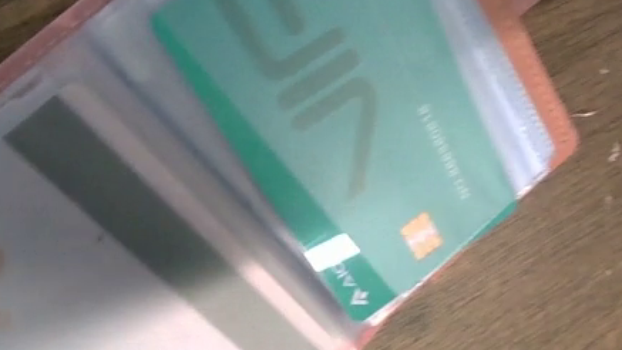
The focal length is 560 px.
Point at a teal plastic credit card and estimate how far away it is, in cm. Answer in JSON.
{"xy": [312, 47], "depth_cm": 11.8}
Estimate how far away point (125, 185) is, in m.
0.11
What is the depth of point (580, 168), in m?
0.17
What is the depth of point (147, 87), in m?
0.11
